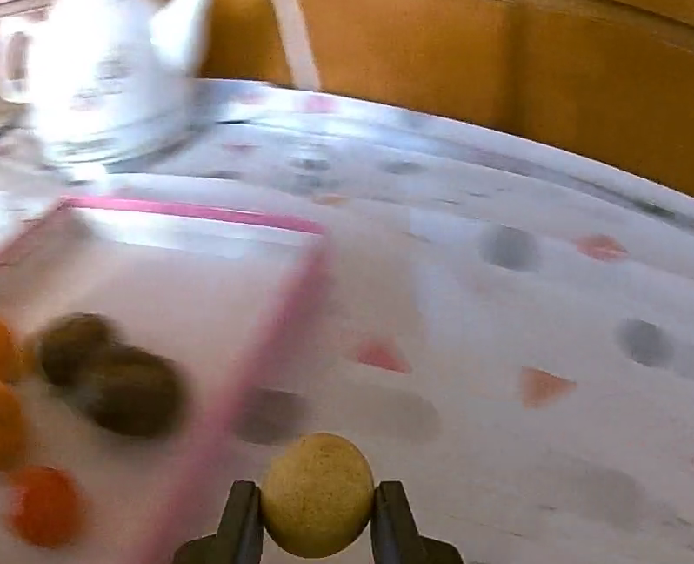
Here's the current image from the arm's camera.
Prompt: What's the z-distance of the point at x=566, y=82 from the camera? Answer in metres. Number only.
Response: 0.395

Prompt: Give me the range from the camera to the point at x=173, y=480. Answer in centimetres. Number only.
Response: 18.7

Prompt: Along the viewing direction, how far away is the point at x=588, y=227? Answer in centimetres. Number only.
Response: 36.0

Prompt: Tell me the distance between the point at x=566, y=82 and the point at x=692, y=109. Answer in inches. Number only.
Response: 4.3

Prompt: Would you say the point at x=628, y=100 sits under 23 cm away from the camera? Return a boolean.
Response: false

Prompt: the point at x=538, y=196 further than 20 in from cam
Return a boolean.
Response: false

